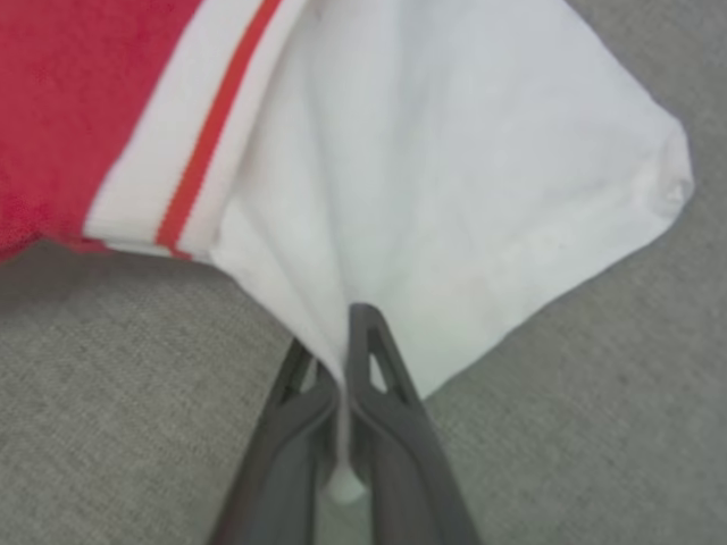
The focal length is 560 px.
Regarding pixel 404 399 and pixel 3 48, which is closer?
pixel 404 399

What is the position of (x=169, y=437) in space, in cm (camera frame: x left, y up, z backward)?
(4.4, -3.8, -12.3)

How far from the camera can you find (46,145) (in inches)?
4.59

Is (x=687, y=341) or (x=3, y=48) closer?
(x=3, y=48)

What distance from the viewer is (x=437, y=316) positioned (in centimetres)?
13.6

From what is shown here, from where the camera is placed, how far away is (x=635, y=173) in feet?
0.500

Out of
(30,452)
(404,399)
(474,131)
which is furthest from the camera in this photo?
(474,131)

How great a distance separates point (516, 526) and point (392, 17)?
128mm

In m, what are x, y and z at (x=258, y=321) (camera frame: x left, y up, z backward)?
(0.025, -0.012, -0.131)

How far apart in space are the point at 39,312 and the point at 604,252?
141 mm

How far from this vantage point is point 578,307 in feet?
0.492

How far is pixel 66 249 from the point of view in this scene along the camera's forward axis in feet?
0.409

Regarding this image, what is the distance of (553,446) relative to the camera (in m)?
0.142

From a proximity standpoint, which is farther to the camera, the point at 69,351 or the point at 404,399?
the point at 69,351

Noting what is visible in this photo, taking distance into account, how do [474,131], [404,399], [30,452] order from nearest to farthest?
[404,399], [30,452], [474,131]

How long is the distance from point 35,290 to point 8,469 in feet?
0.132

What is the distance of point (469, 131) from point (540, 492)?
0.093 m

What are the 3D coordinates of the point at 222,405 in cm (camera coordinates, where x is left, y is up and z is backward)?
(3.3, -3.1, -12.7)

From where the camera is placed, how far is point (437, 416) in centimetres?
13.7

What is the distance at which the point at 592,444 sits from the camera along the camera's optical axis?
14.5 cm

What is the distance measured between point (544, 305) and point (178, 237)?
0.093 meters

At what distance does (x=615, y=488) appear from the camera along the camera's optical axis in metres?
0.144

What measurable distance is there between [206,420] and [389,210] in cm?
6.5
